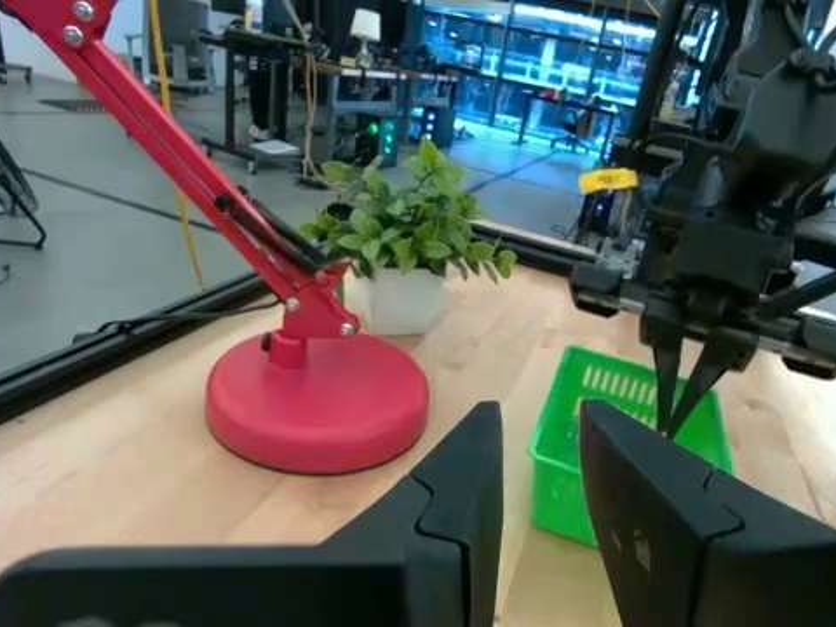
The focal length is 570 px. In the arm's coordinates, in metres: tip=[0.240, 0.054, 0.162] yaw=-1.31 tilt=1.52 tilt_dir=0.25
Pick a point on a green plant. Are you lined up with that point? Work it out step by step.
Green plant: at (404, 232)
Spot straight below the gripper: below the picture
Offset right in the picture ≈ -0.063 m
Offset up in the picture ≈ 0.338 m
Picture right, in the arm's axes = (cos(yaw), sin(yaw)) = (cos(-1.31), sin(-1.31)) = (0.258, -0.966)
Picture up, in the arm's axes = (-sin(yaw), cos(yaw)) = (0.966, 0.258)
Move = offset right * picture right + offset up * picture up = -0.063 * (0.258, -0.966) + 0.338 * (0.966, 0.258) = (0.310, 0.148) m
New position = tip + move = (0.240, 0.054) + (0.310, 0.148) = (0.550, 0.202) m
Distance to move = sqrt(0.310^2 + 0.148^2) = 0.344 m
Lined up (within 0.02 m)? 0.344 >= 0.02, so no
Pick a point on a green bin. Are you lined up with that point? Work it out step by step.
Green bin: at (603, 377)
Spot straight below the gripper: below the picture
Offset right in the picture ≈ 0.104 m
Offset up in the picture ≈ 0.281 m
Picture right, in the arm's axes = (cos(yaw), sin(yaw)) = (cos(-1.31), sin(-1.31)) = (0.258, -0.966)
Picture up, in the arm's axes = (-sin(yaw), cos(yaw)) = (0.966, 0.258)
Move = offset right * picture right + offset up * picture up = 0.104 * (0.258, -0.966) + 0.281 * (0.966, 0.258) = (0.298, -0.028) m
New position = tip + move = (0.240, 0.054) + (0.298, -0.028) = (0.538, 0.026) m
Distance to move = sqrt(0.298^2 + (-0.028)^2) = 0.299 m
Lined up (within 0.02 m)? 0.299 >= 0.02, so no
